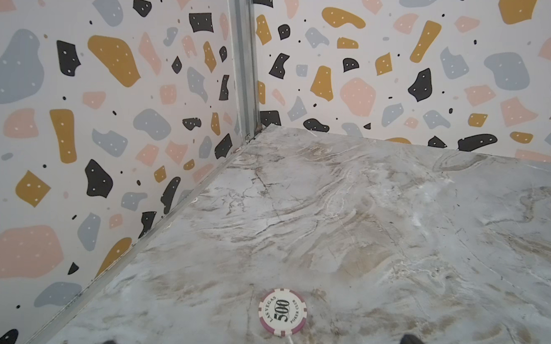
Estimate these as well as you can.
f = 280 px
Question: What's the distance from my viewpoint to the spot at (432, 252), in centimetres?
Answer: 27.6 centimetres

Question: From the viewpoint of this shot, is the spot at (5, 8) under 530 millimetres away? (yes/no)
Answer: yes

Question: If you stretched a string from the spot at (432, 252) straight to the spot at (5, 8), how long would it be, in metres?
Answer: 0.421 metres

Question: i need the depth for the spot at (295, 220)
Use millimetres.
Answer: 319 millimetres

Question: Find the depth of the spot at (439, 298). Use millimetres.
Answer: 235 millimetres

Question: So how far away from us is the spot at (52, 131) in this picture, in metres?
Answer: 0.260 metres

